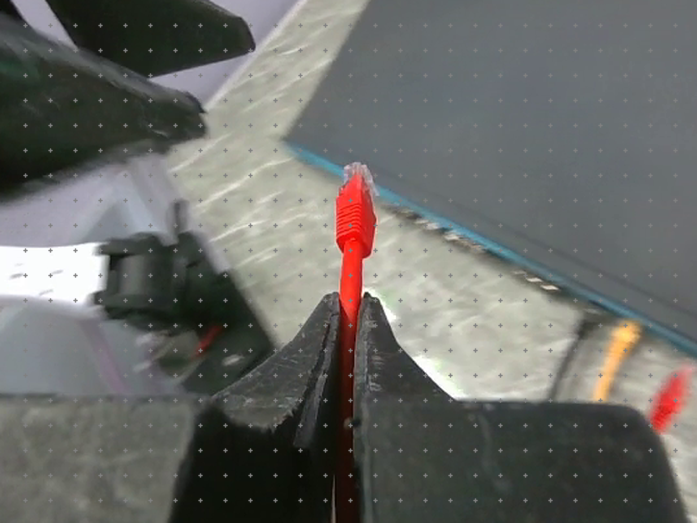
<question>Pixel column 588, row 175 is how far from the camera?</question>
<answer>about 40.0 cm</answer>
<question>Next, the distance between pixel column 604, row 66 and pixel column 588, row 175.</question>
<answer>about 9.9 cm</answer>
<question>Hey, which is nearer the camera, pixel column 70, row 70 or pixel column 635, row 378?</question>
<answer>pixel column 70, row 70</answer>
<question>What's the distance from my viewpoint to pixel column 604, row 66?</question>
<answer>about 41.4 cm</answer>
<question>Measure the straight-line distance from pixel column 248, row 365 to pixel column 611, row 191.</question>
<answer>about 39.2 cm</answer>
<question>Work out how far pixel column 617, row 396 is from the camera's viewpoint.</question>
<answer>about 39.1 cm</answer>
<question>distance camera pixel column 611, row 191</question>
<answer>about 38.9 cm</answer>
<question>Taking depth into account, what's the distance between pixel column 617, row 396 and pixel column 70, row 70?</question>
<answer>about 41.1 cm</answer>
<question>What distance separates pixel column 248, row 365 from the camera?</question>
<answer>about 55.6 cm</answer>
